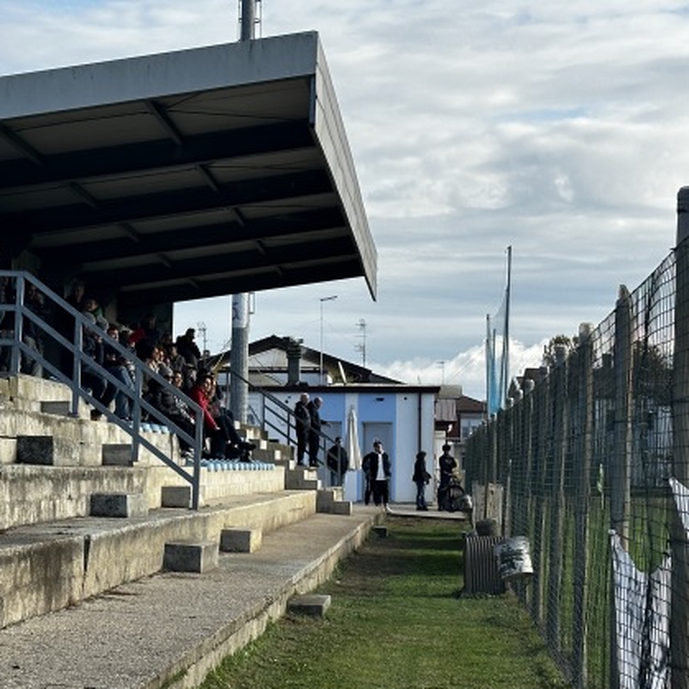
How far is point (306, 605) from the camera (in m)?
10.922
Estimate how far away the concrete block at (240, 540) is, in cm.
1317.2
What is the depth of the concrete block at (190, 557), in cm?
1074.2
